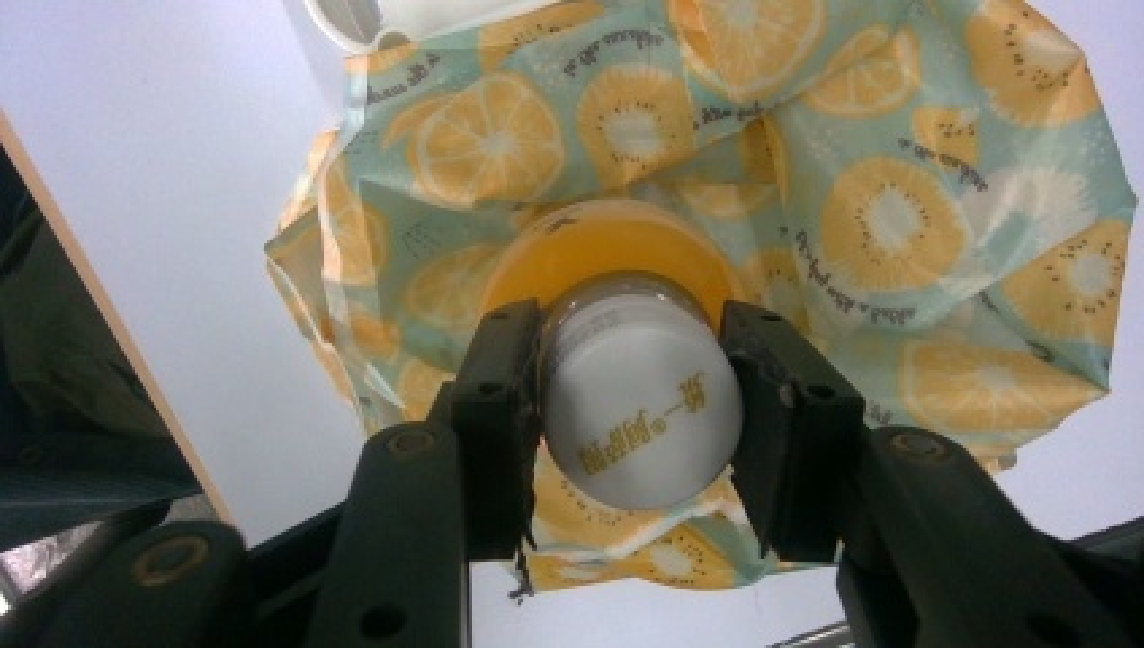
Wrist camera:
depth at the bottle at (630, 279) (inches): 4.6
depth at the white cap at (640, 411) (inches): 3.5
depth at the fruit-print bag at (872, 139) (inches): 7.9
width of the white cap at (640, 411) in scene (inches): 1.2
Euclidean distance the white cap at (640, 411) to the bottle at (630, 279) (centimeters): 3.6
